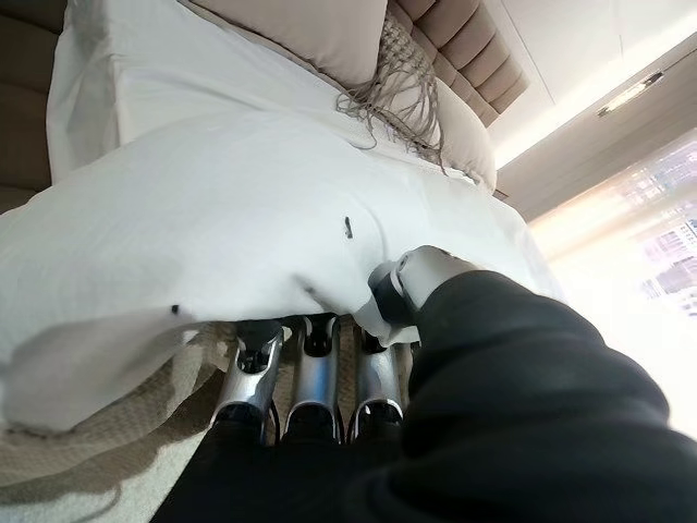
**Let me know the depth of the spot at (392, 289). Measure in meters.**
0.094m.

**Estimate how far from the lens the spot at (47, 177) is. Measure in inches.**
18.0in.

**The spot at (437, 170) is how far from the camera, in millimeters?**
1272mm.

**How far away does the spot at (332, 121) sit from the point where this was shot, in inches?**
32.0in.

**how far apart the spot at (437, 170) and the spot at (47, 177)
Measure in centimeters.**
113.4cm.

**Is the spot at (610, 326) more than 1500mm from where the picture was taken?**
Yes.

